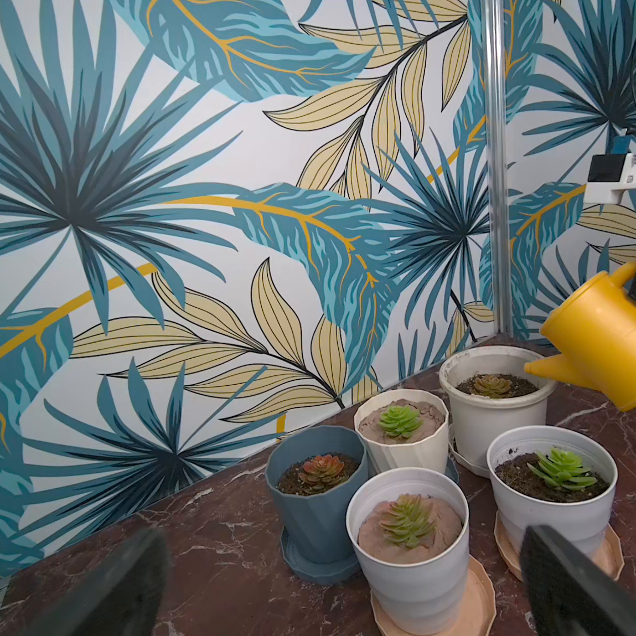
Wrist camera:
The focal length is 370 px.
The sideways correction needed to align the end effector with the blue pot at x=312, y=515 is 1.4 in left.
Projected onto the approach axis, the distance from the fingertips to the watering can comes to 10.6 in.
To center on the watering can, the arm must translate right.
Counting only the direction the gripper points, the blue pot is ahead of the jaw tips by 9.4 in.
